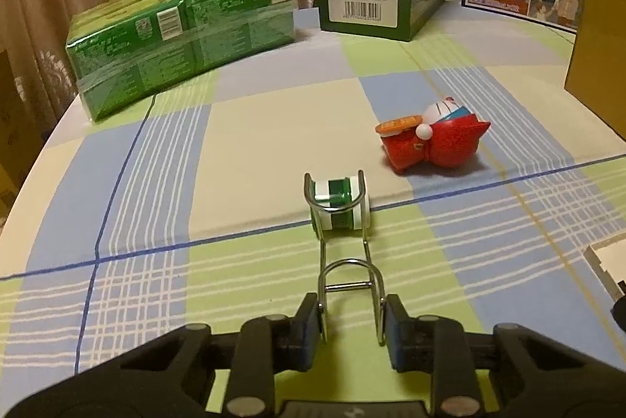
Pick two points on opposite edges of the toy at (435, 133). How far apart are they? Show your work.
Real size: about 4.1 cm
Edge pixels: (426, 110), (449, 167)
Size in the image = sqrt((449 - 426)^2 + (167 - 110)^2) = 61 px
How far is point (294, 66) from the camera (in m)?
0.370
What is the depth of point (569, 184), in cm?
24.0
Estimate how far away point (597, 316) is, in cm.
16.5
